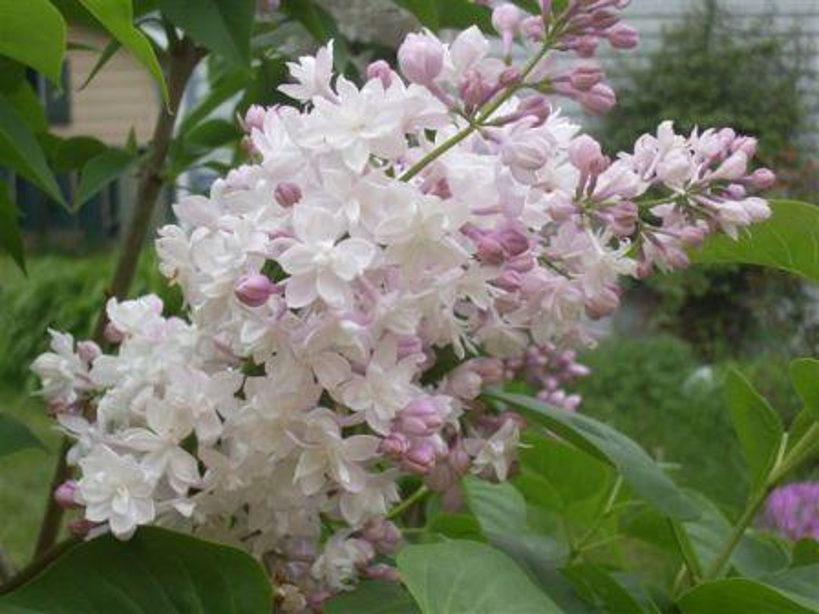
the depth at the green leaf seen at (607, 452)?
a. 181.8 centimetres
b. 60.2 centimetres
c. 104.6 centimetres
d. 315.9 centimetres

b. 60.2 centimetres

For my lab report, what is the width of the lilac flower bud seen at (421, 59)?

1.2 centimetres

